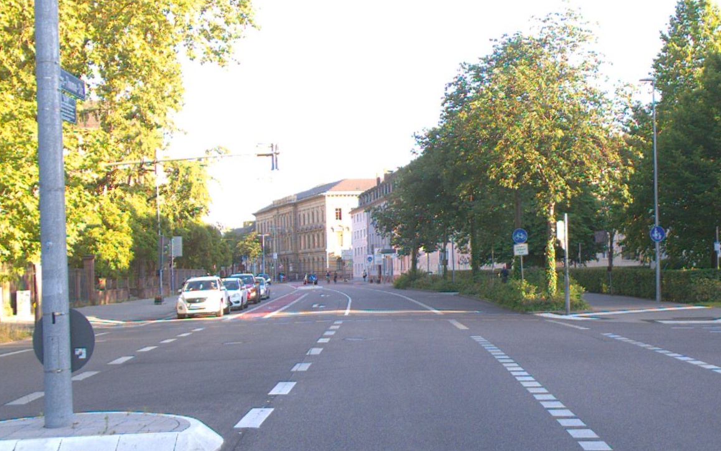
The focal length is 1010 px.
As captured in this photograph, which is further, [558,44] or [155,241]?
[155,241]

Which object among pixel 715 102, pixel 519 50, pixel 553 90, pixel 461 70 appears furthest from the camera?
pixel 461 70

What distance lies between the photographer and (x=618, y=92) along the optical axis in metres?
34.9

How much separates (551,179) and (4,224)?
1868cm

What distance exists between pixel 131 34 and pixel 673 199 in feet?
73.1

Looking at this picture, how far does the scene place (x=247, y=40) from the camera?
36120 millimetres

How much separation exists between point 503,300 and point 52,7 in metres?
35.7

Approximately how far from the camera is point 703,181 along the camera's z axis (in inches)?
1551

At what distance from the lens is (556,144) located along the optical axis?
1412 inches

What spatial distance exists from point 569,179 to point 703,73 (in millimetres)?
7852

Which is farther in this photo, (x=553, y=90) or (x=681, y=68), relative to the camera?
(x=681, y=68)

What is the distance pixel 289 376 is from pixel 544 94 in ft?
72.5

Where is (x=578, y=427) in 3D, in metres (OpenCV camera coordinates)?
(2.17, 1.91, 9.85)

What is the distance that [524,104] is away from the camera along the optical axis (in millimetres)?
37463

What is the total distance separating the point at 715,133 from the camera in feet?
128

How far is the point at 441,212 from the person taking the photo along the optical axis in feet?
205

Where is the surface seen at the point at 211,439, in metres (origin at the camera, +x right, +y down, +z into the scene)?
(-1.31, 1.80, 8.94)

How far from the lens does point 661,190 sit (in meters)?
46.3

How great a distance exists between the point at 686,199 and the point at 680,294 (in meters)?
4.16

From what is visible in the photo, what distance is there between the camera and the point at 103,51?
32567 millimetres

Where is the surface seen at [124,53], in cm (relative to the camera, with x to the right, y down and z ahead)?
(-764, -533, 3373)

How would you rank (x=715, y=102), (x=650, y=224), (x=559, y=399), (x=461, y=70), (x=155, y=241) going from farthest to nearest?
(x=155, y=241)
(x=650, y=224)
(x=461, y=70)
(x=715, y=102)
(x=559, y=399)
